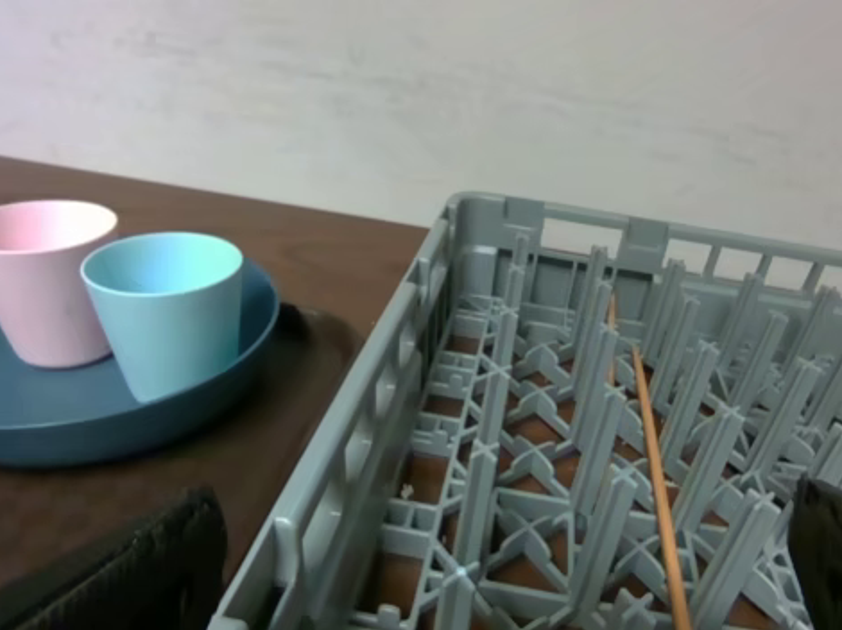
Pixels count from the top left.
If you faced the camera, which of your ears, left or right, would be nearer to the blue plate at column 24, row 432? Right.
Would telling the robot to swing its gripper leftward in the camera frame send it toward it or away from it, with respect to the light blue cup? Toward it.
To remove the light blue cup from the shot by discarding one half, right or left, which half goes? Left.
